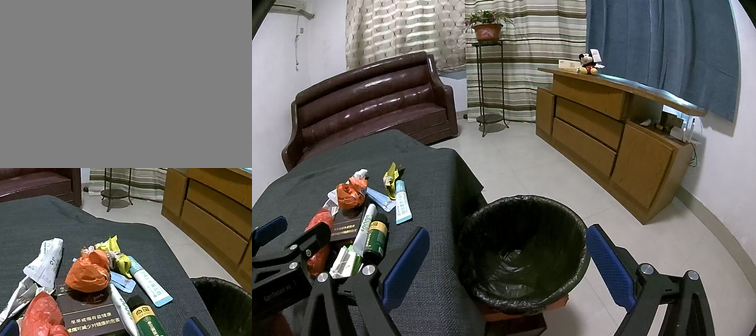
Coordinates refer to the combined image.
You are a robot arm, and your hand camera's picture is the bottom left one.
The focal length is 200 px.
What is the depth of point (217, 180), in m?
1.025
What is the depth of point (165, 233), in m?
1.549
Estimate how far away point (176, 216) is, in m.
1.620
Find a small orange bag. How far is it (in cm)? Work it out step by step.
Location: (88, 274)
Endpoints: (82, 292), (99, 249)
Size in pixels = sqrt((99 - 82)^2 + (292 - 249)^2) = 46 px
Physical size: about 4.6 cm
Distance from the camera = focal length * physical size / size in pixels = 200 * 4.6 / 46 = 20.0 cm
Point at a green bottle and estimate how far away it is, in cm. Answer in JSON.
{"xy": [149, 324], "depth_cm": 17.7}
